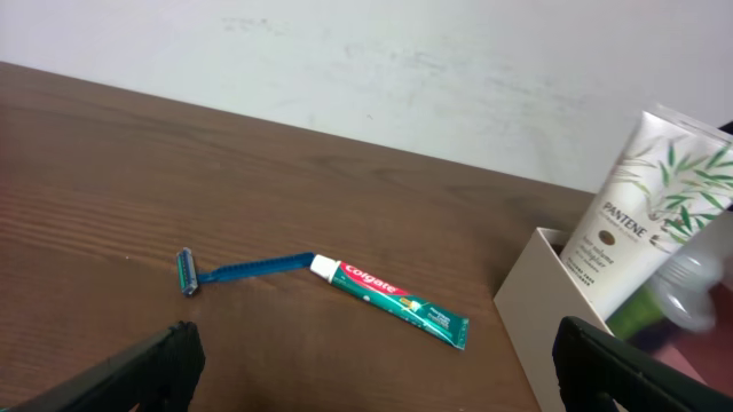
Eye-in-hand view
From the viewpoint of this photo, the tube at pixel (665, 193) is 23.4 centimeters away.
Compared with the jaws, the tube at pixel (665, 193) is off to the right.
